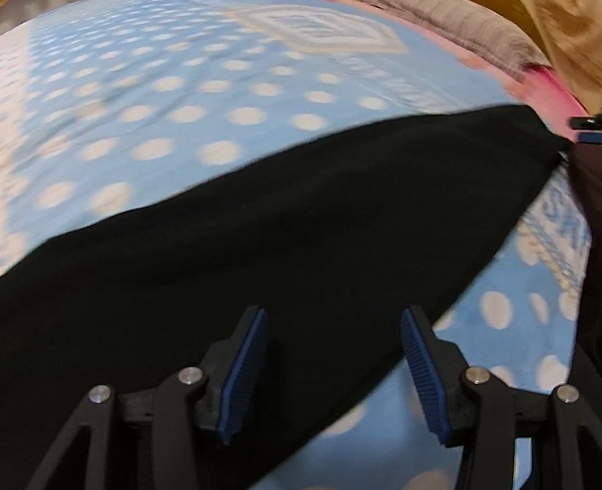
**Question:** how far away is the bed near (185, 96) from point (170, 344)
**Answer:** The 3D distance between point (170, 344) and the bed near (185, 96) comes to 247 millimeters.

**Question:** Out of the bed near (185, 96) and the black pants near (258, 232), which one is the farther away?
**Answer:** Given the bed near (185, 96) and the black pants near (258, 232), the farther one from the lens is the bed.

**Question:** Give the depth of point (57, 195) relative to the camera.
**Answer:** From the lens, point (57, 195) is about 186 millimeters away.

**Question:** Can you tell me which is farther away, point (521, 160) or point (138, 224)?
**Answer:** Depth comparison of point (521, 160) and point (138, 224): the farther is point (521, 160).

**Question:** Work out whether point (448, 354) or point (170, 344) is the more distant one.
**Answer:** Comparing point (448, 354) with point (170, 344), the object at greater depth is point (170, 344).

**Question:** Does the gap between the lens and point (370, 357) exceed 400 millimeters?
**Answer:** no

